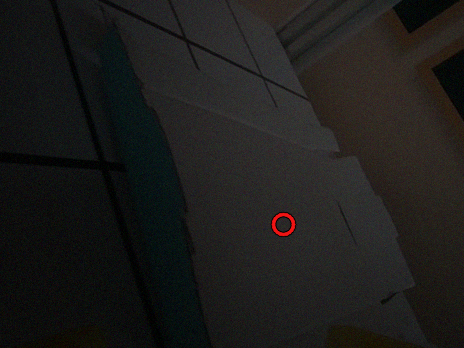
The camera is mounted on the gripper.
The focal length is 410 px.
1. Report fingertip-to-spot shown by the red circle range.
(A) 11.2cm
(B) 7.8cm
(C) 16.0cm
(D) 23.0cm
C
